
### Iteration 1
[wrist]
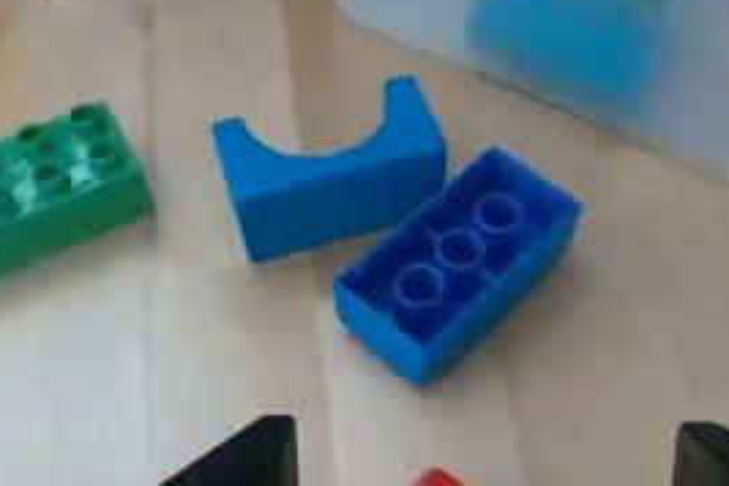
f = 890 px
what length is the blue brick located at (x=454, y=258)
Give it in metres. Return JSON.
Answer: {"answer_m": 0.067}

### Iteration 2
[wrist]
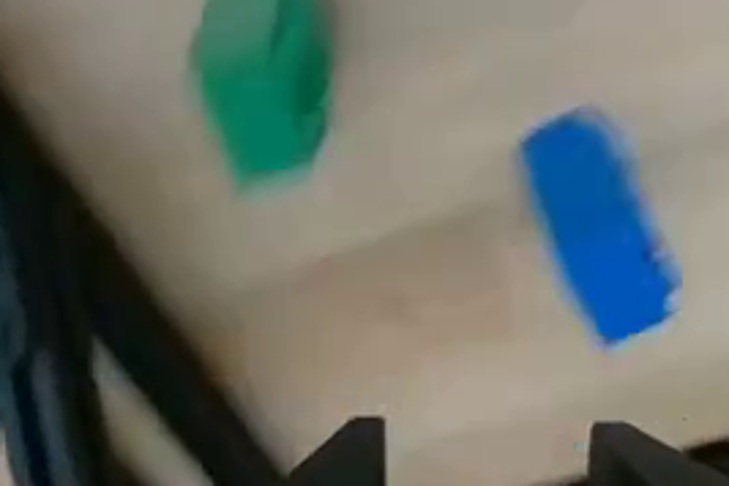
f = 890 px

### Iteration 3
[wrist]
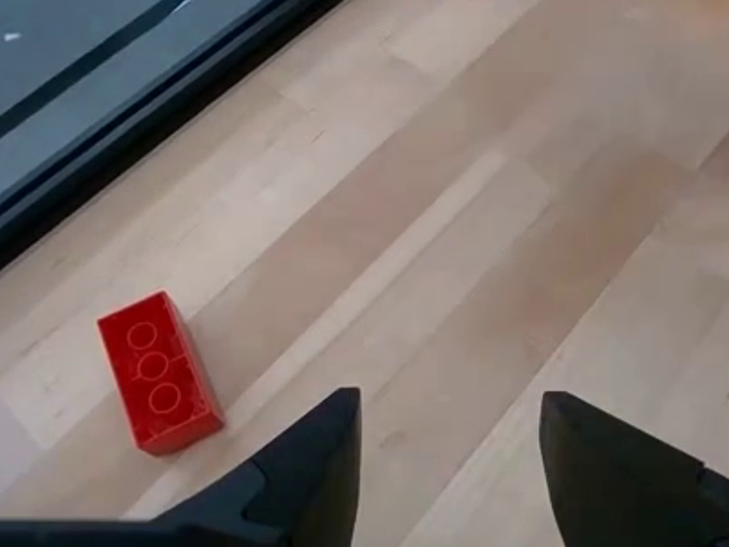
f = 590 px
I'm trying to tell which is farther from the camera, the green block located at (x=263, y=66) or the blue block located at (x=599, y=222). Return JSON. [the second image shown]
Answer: {"answer": "blue block"}
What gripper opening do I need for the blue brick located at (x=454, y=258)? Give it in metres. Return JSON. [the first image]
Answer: {"answer_m": 0.036}
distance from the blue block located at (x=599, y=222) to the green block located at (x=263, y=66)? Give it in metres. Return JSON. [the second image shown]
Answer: {"answer_m": 0.092}
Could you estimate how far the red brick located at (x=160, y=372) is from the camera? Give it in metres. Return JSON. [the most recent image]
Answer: {"answer_m": 0.247}
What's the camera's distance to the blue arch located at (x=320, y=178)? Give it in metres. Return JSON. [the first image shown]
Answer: {"answer_m": 0.235}
